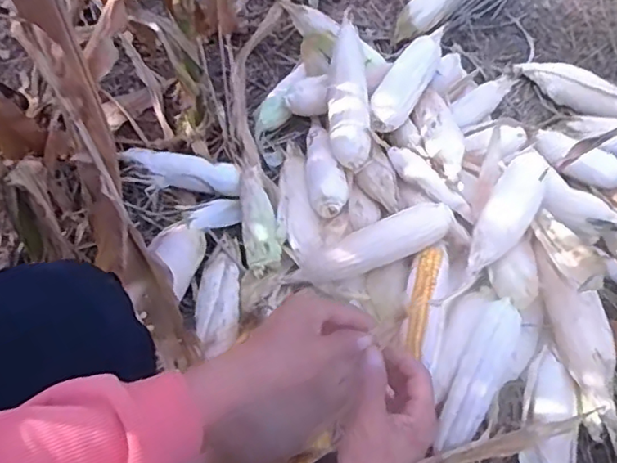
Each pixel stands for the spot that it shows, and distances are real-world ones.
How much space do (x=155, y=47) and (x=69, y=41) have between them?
62.8 centimetres

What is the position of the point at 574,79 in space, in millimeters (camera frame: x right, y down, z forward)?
(476, -271, 1049)

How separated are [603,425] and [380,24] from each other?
0.799 m

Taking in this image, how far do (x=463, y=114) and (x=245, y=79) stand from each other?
0.381 m

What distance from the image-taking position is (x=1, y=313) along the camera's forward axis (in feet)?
1.417

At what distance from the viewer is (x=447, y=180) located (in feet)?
2.892

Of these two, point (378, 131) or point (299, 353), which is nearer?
point (299, 353)

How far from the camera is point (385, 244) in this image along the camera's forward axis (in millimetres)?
806

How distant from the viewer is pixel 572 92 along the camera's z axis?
3.458 ft

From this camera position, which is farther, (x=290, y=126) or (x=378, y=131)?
(x=290, y=126)

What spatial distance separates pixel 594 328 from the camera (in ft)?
2.449

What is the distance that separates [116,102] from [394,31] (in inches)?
20.14

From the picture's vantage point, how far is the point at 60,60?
503 millimetres

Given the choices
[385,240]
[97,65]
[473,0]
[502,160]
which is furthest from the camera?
[473,0]

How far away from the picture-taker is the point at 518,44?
1.136m

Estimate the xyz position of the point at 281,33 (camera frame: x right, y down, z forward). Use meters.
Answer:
(-0.051, -0.378, 1.117)

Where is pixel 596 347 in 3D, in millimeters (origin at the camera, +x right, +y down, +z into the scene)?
(364, 146, 741)

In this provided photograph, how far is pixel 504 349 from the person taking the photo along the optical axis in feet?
2.485

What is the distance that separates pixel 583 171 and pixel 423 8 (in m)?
0.413

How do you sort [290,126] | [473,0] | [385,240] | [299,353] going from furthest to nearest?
[473,0] → [290,126] → [385,240] → [299,353]

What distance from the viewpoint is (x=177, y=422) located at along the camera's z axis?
1.282 feet

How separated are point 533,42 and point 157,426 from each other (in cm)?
105.9
